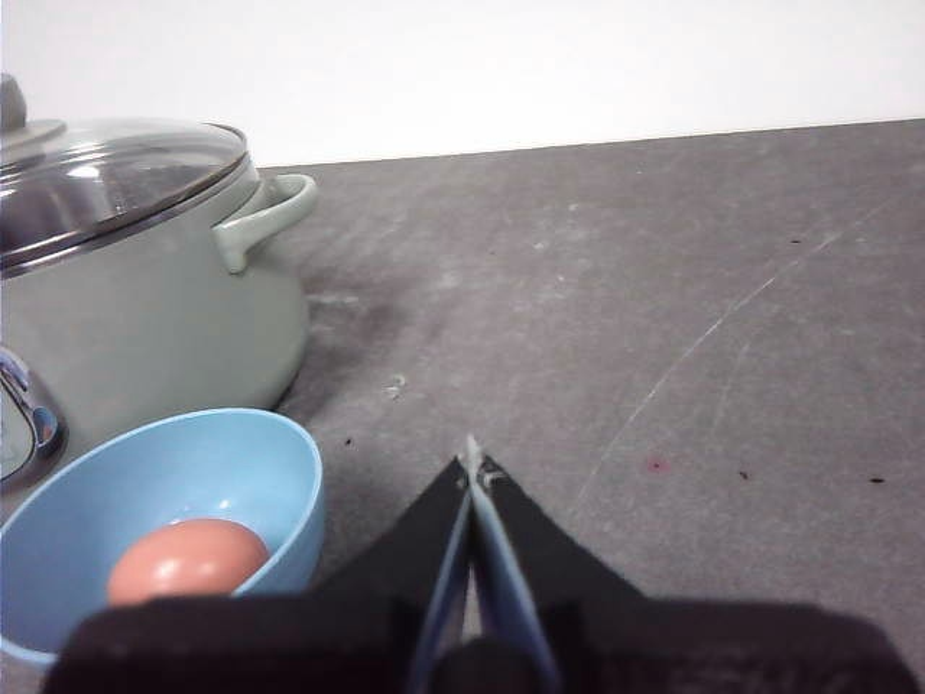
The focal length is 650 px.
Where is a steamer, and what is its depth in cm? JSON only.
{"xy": [145, 318], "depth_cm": 28.3}
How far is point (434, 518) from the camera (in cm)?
10.0
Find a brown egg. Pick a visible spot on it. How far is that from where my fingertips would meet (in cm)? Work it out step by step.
Where the fingertips would meet: pixel (473, 470), depth ≈ 13.4 cm
Brown egg: pixel (190, 560), depth ≈ 24.5 cm
Forward = object depth - fingertip depth = 24.5 - 13.4 = 11.1 cm
Right of the fingertips ≈ -10.6 cm
Down from the fingertips ≈ 5.5 cm
Straight-line distance = √(forward² + right² + down²) = √(11.1² + (-10.6)² + 5.5²) = 16.3 cm
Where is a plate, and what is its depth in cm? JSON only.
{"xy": [85, 528], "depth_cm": 27.0}
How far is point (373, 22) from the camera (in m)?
0.733
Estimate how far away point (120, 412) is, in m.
0.287
